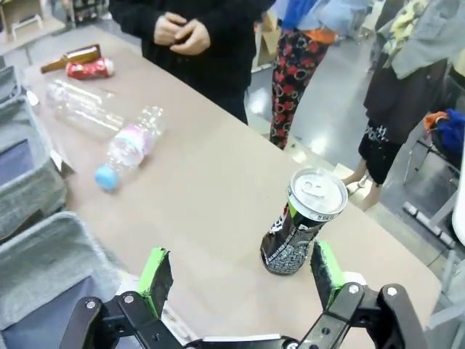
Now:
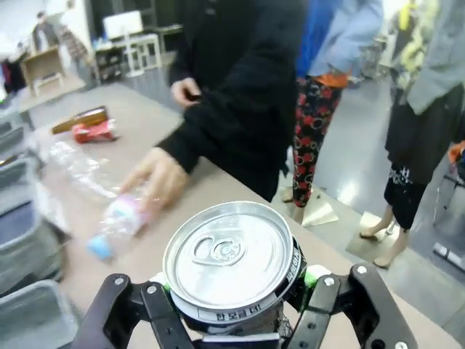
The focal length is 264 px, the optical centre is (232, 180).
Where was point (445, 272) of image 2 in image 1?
[414, 229]
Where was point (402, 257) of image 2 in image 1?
[372, 210]
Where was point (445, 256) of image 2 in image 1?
[414, 215]
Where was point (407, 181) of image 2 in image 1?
[383, 139]
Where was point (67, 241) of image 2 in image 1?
[70, 175]
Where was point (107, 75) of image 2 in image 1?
[83, 18]
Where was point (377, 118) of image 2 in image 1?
[355, 77]
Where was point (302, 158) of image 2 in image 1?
[282, 106]
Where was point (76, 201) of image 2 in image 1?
[75, 136]
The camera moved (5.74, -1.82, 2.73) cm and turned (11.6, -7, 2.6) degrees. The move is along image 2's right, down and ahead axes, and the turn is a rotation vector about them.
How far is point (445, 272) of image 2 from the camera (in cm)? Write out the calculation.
Match in image 1: (414, 229)
Lens distortion: too large to triangulate
Estimated depth ≈ 109.0 cm
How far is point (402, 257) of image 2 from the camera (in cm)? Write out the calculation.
Match in image 1: (372, 210)
Lens distortion: too large to triangulate
Estimated depth ≈ 123.4 cm
